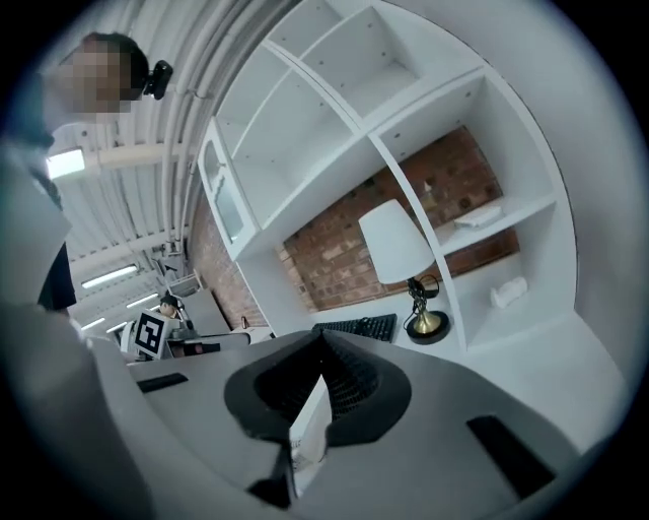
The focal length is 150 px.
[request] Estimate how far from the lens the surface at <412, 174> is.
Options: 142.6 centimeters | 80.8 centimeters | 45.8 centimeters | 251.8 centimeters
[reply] 45.8 centimeters
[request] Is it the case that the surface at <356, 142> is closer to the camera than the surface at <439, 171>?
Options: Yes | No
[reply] Yes
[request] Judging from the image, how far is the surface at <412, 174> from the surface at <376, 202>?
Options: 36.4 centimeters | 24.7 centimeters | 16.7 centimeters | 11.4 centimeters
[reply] 16.7 centimeters
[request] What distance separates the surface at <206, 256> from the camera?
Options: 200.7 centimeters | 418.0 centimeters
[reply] 200.7 centimeters
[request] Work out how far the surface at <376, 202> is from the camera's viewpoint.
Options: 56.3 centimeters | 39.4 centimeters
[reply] 56.3 centimeters
